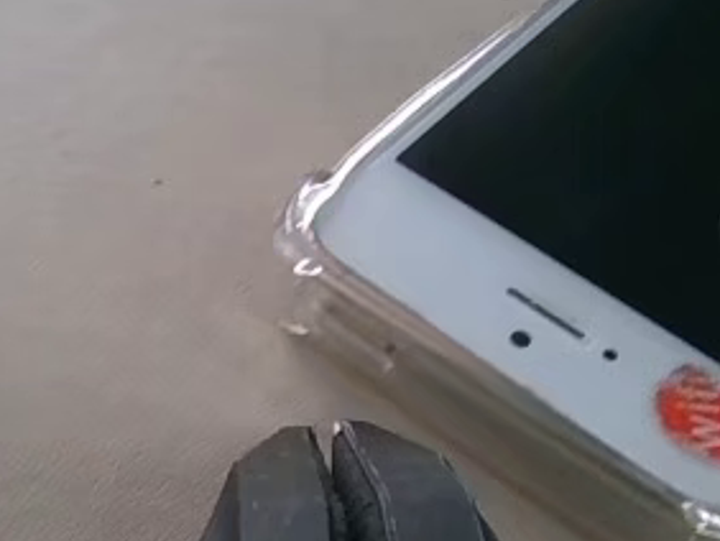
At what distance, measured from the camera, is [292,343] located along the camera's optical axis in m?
0.119

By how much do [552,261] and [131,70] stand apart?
6.6 centimetres

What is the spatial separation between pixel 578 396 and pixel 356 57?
0.249 ft

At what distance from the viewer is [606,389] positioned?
0.103 metres

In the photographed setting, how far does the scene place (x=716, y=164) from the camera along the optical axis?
12.7 centimetres

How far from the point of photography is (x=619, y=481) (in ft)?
0.324

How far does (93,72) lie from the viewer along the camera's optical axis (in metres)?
0.140

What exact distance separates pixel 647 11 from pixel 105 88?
74 mm

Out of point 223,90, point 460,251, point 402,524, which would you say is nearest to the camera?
point 402,524

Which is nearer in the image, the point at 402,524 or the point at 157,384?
the point at 402,524

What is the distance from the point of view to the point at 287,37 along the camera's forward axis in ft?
0.512

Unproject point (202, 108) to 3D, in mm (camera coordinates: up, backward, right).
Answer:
(23, -148, -23)

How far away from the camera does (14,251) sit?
12.6cm

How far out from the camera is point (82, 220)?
13.1cm

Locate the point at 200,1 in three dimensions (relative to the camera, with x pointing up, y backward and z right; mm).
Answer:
(38, -146, -23)

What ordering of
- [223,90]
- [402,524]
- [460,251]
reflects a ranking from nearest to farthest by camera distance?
[402,524], [460,251], [223,90]

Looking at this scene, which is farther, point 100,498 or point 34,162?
point 34,162

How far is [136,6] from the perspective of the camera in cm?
14.1

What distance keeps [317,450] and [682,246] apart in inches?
1.84

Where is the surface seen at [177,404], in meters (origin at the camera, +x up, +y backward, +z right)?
(-0.015, -0.111, -0.020)

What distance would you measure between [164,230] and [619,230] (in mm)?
55

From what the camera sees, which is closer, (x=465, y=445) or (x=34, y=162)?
(x=465, y=445)

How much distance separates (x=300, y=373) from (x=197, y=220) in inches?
1.11
